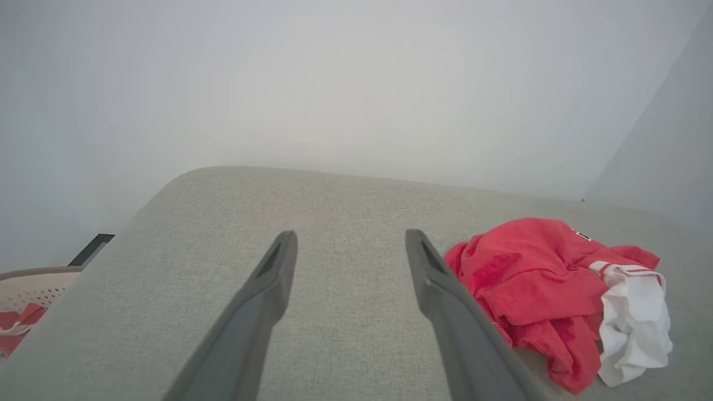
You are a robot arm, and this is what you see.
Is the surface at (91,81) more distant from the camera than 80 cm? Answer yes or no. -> No
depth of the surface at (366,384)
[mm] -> It's 219 mm away.
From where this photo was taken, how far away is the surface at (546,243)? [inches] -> Looks like 11.2 in.
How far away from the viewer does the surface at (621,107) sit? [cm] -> I'd estimate 64.4 cm.
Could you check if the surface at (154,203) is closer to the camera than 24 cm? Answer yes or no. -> No
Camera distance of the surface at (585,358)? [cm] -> Somewhere near 21.2 cm.
